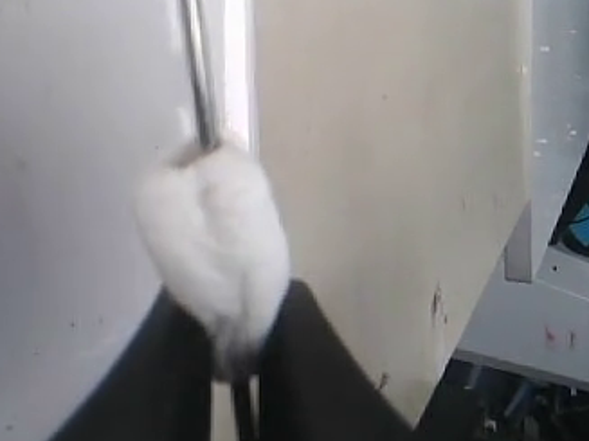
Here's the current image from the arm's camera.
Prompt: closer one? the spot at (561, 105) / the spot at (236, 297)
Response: The spot at (236, 297)

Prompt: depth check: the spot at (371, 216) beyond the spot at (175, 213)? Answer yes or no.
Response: Yes

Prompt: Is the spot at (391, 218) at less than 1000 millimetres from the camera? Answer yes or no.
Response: Yes

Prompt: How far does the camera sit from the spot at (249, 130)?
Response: About 281 millimetres

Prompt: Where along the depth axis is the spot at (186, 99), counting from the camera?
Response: About 255 millimetres

